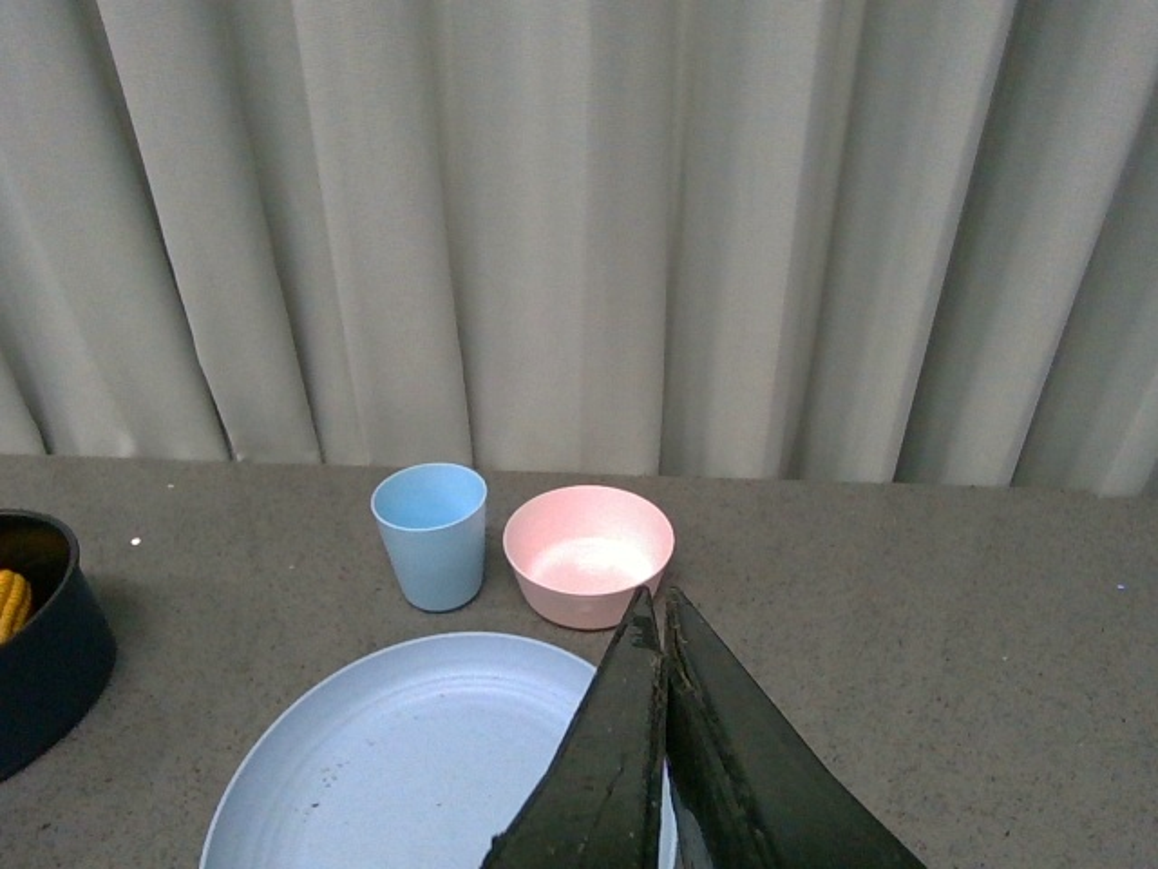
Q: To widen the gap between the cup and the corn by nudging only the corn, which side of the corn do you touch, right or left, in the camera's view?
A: right
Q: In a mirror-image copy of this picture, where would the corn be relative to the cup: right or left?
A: right
